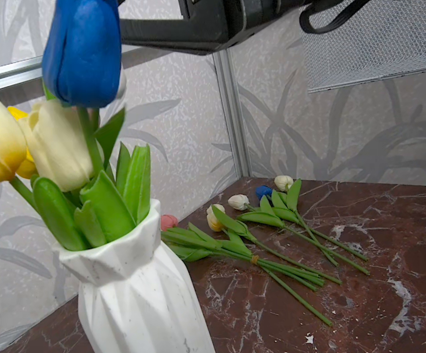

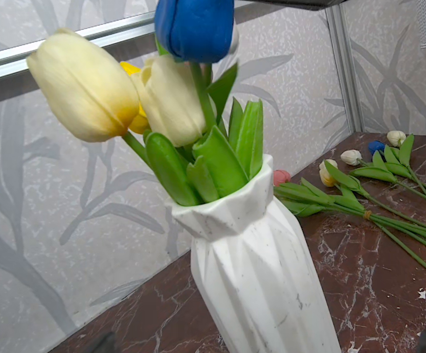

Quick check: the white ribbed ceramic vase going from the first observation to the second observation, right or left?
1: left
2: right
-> 2: right
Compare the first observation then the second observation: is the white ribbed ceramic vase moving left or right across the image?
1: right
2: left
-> 1: right
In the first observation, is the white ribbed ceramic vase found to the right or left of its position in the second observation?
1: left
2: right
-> 1: left
